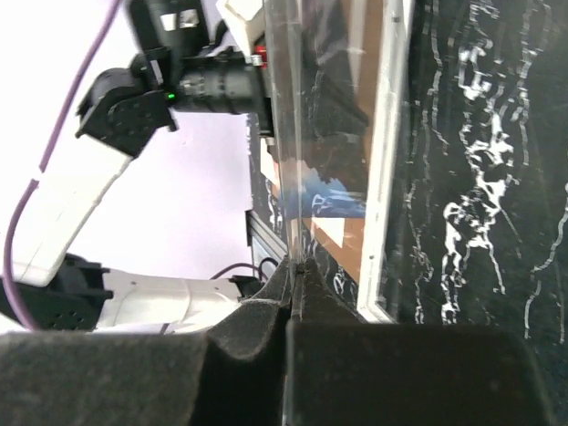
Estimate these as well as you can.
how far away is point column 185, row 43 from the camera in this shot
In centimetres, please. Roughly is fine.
about 38 cm

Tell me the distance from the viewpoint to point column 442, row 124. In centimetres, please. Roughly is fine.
about 35 cm

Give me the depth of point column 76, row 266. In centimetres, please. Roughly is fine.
about 51 cm

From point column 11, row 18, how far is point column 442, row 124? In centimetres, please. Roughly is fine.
about 68 cm

